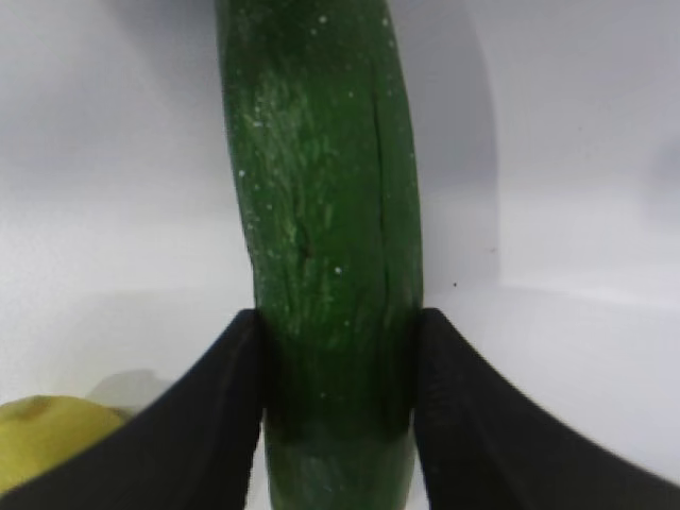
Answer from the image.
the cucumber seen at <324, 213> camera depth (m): 0.10
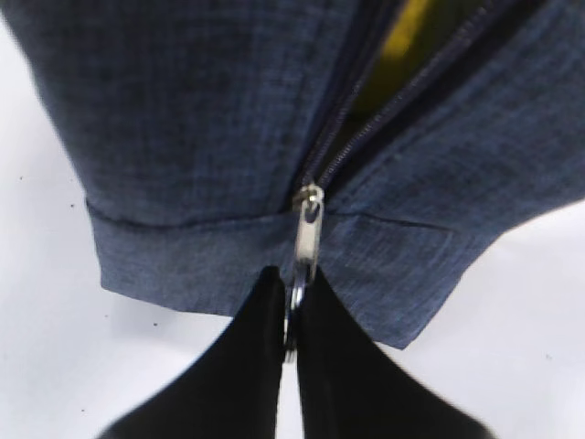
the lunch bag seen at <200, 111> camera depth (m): 0.07
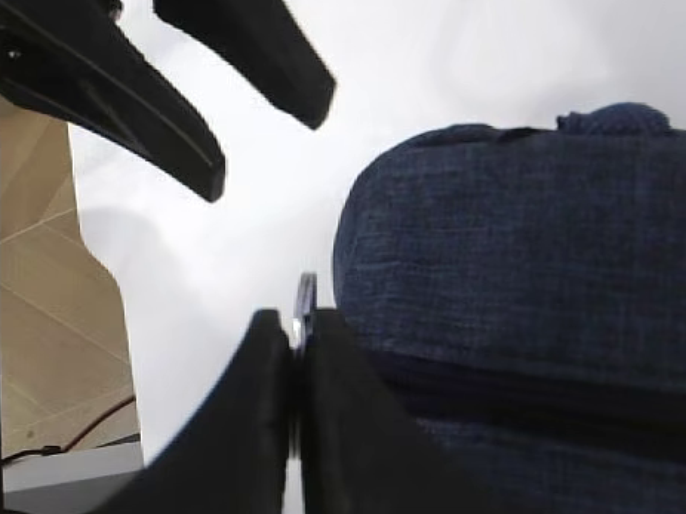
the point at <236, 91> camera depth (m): 0.49
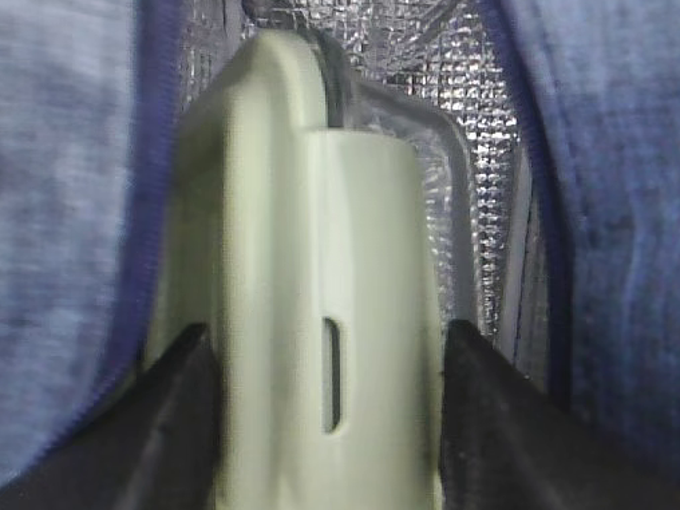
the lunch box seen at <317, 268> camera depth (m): 0.09
